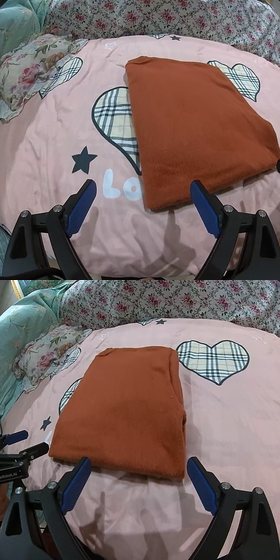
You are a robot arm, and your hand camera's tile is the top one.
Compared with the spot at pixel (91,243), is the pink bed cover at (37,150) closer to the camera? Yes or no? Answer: no
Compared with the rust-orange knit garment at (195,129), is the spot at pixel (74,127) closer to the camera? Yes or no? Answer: no
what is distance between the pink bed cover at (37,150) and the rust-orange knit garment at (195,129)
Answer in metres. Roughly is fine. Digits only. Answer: 0.28
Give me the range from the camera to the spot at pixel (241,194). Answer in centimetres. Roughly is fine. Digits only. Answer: 14
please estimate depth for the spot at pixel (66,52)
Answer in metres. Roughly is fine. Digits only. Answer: 0.39
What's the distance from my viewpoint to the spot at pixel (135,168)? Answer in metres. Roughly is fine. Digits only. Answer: 0.18
